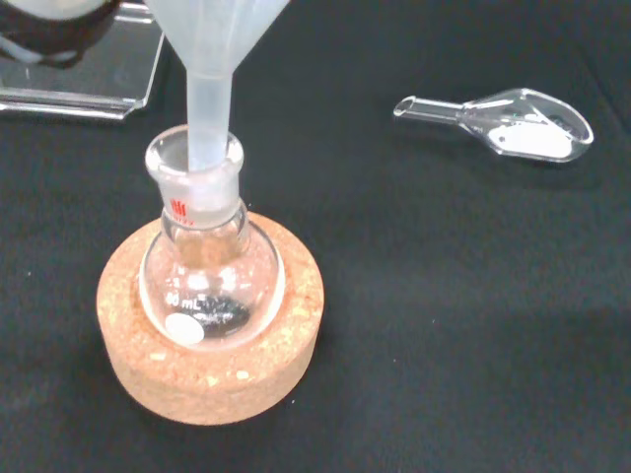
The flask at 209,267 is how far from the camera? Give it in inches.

7.2in

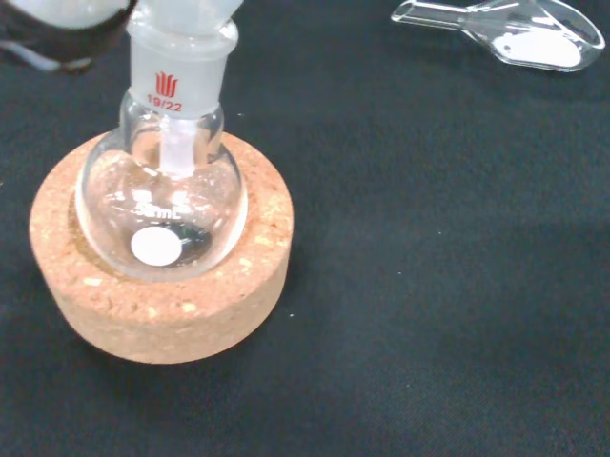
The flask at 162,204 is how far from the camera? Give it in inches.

5.8in

